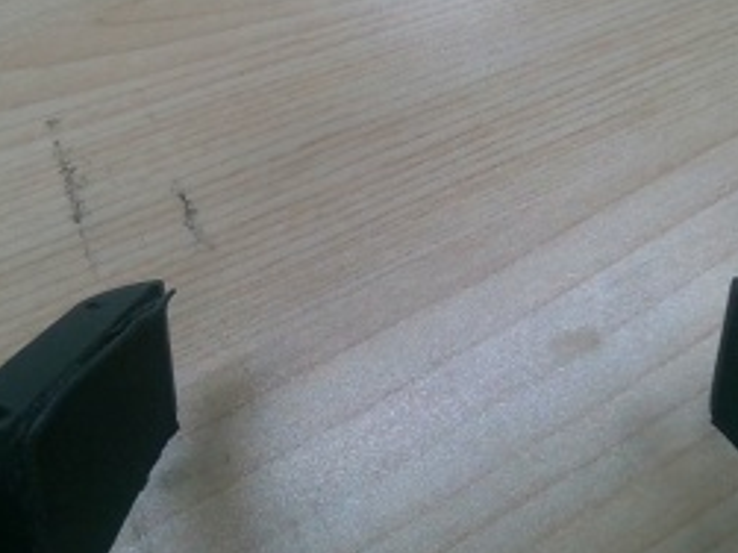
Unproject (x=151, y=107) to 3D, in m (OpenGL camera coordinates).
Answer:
(-0.049, 0.038, -0.143)

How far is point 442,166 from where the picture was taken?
0.13 meters

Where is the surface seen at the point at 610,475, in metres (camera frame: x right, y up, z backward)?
(0.040, -0.033, -0.105)

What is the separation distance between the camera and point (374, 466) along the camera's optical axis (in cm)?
10.8

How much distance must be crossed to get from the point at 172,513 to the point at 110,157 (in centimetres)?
7.6

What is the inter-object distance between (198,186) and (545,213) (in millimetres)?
71

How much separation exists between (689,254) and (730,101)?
4.1 cm

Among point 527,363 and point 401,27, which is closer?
point 527,363

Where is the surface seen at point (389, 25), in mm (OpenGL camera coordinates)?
(5, 60, -152)

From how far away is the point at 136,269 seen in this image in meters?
0.13

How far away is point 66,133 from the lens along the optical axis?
14.1 cm

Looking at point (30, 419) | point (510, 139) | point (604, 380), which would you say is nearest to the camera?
point (30, 419)

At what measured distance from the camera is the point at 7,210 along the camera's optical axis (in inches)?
5.23

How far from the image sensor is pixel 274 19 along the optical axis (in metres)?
0.15

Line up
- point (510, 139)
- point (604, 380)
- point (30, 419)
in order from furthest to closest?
point (510, 139) > point (604, 380) > point (30, 419)

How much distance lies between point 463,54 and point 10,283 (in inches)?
4.27

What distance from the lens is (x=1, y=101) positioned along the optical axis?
0.479 feet

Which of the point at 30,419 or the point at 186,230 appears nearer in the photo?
the point at 30,419

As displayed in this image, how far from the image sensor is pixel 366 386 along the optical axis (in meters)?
0.11

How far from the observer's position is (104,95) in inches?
5.73

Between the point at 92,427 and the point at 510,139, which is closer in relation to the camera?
the point at 92,427

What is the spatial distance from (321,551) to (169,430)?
3.1cm

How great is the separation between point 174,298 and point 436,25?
88 mm
